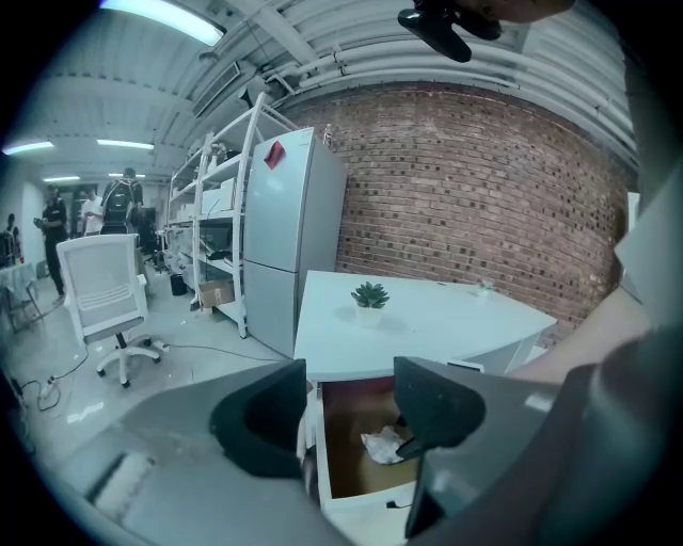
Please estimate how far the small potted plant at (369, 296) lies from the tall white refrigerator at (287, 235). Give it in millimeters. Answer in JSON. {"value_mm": 707}
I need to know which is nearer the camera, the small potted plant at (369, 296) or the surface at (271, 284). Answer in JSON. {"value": "small potted plant at (369, 296)"}
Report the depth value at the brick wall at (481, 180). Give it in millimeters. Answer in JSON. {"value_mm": 827}
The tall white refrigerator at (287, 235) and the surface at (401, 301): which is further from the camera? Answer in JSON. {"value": "tall white refrigerator at (287, 235)"}
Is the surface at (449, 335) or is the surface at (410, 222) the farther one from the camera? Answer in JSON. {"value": "surface at (410, 222)"}
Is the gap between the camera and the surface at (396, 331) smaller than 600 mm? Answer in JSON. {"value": true}
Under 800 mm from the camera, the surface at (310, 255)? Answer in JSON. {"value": false}
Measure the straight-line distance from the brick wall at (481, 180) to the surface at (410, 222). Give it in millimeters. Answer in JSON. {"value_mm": 616}
